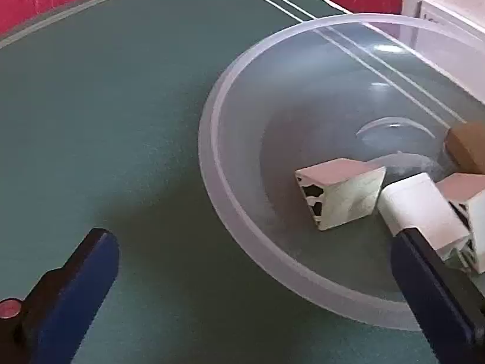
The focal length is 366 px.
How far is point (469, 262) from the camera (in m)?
0.15
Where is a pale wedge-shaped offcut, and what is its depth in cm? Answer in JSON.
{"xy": [341, 192], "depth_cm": 16.1}
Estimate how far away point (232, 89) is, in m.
0.21
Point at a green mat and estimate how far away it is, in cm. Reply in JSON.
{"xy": [30, 163], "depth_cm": 22.7}
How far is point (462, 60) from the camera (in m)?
0.24
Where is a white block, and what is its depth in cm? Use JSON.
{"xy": [418, 207], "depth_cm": 15.7}
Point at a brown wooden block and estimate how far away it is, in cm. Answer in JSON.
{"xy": [483, 154], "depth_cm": 18.0}
